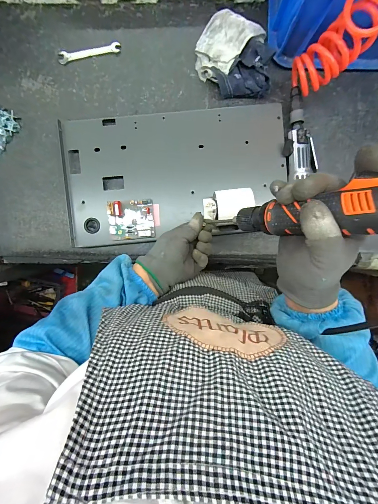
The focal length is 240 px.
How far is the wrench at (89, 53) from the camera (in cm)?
46.6
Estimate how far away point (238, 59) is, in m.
0.429
